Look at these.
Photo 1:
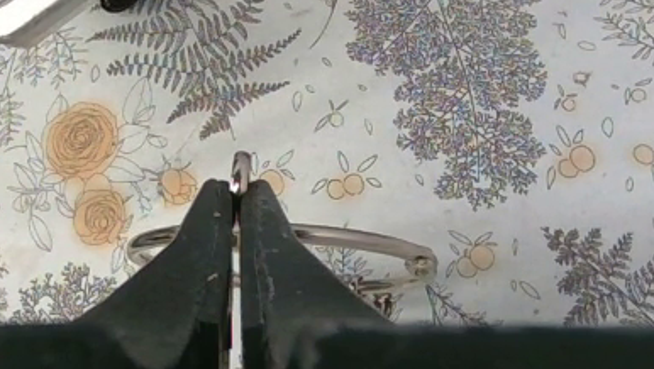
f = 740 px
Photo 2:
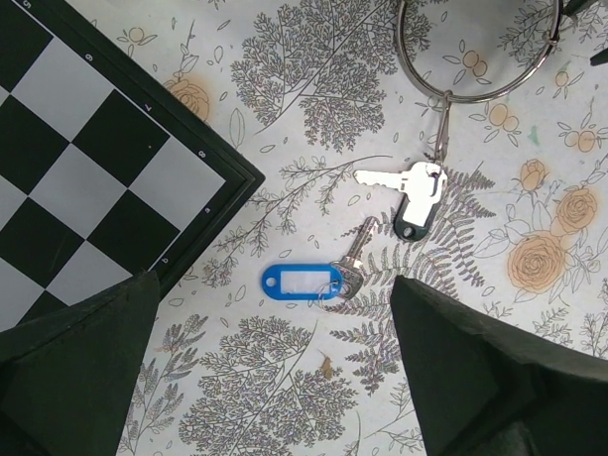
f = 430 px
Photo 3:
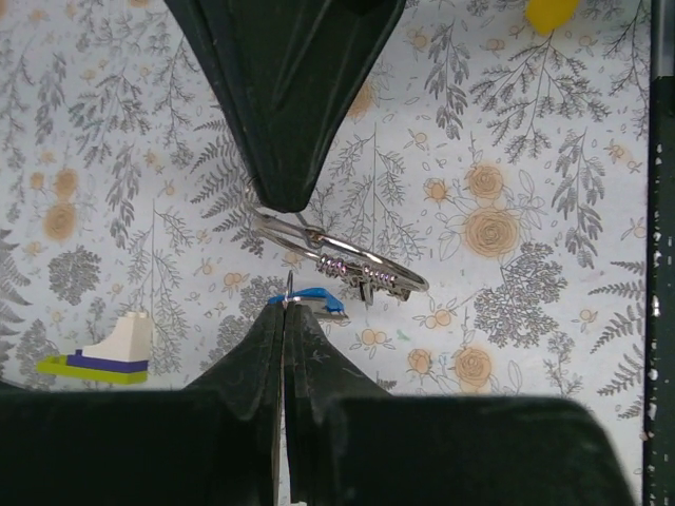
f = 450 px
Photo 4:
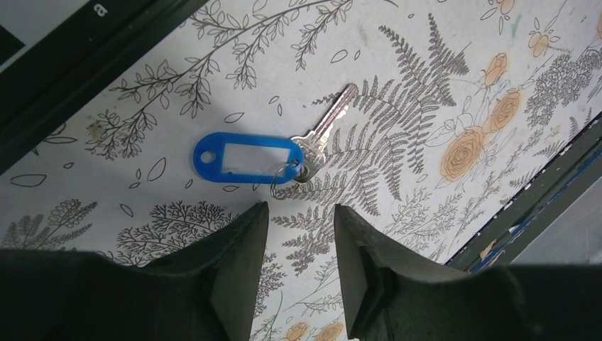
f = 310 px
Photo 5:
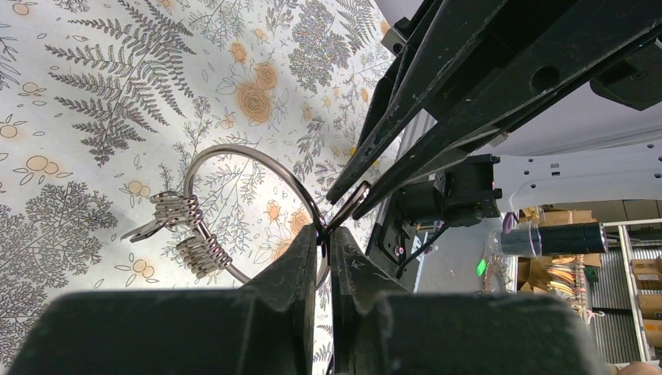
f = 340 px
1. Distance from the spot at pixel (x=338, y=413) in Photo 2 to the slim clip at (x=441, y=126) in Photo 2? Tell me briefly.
Roughly 0.194 m in a straight line.
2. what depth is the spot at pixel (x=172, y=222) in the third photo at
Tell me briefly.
0.419 m.
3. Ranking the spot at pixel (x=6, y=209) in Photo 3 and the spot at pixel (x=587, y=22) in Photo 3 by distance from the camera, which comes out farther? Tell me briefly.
The spot at pixel (x=6, y=209) in Photo 3 lies farther out.
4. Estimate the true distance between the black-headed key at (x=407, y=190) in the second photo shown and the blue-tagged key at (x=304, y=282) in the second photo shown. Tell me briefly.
My estimate is 0.082 m.
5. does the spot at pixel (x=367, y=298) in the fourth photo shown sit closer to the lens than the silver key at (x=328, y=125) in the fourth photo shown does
Yes
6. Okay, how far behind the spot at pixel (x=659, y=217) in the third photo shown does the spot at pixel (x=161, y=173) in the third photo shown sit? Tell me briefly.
Estimated 0.076 m.
